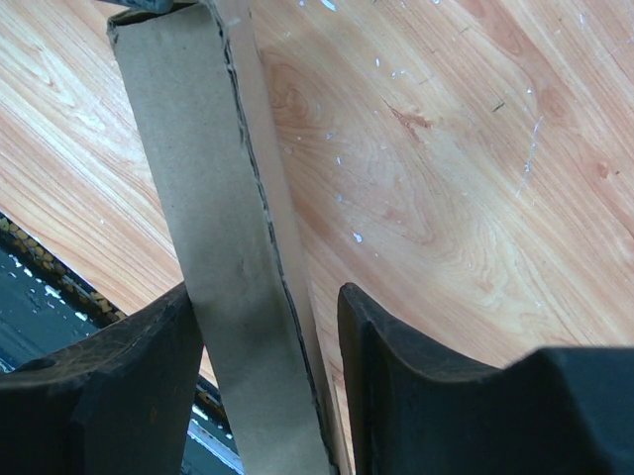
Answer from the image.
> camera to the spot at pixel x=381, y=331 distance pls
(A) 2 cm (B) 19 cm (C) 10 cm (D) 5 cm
C
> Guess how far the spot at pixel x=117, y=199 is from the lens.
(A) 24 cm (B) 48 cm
A
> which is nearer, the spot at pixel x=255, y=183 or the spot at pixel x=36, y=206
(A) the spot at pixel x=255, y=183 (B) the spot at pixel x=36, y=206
A
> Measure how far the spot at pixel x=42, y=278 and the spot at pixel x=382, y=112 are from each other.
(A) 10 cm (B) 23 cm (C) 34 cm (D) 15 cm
B
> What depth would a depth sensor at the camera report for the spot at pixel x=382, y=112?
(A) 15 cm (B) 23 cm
B
